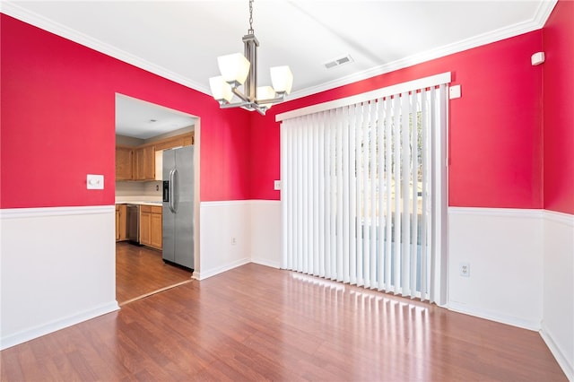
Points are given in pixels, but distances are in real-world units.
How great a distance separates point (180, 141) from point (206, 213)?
2.22 m

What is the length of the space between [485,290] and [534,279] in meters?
0.36

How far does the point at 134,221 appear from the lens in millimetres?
5297

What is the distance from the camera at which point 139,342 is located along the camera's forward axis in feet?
6.14

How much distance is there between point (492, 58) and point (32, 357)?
4.35 meters

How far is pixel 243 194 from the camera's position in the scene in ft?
13.2

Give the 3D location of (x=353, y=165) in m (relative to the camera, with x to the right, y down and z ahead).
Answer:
(0.81, -0.31, 3.01)

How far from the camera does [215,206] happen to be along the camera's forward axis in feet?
11.6

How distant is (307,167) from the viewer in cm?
344

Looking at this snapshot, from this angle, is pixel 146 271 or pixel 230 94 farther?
pixel 146 271

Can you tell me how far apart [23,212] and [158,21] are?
1.86 metres

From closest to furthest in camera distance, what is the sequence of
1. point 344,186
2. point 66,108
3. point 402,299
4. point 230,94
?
point 230,94
point 66,108
point 402,299
point 344,186

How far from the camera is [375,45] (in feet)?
7.92

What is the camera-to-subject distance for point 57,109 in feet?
6.93

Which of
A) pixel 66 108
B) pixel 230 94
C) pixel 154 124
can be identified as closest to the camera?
pixel 230 94

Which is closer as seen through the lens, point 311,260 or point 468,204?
point 468,204

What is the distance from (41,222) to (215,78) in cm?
184

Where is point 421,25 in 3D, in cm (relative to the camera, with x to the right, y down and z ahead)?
(115, -142, 213)

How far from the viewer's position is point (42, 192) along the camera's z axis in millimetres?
2031

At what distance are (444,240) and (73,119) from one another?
12.0 ft

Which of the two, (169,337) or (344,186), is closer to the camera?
(169,337)

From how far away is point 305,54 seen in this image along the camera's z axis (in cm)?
257

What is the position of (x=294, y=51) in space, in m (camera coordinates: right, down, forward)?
(0.08, -1.42, 2.52)
